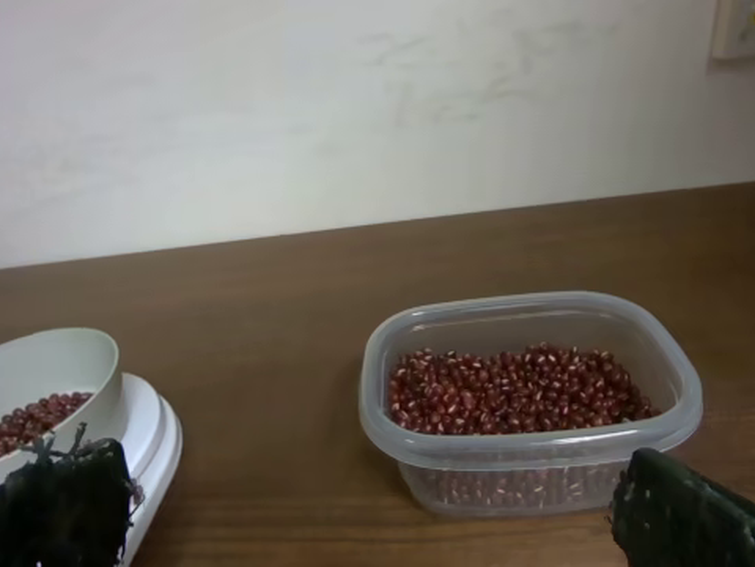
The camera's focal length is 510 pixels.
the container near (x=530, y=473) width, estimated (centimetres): 15.5
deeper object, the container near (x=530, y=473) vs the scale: scale
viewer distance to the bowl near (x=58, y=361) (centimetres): 33.2
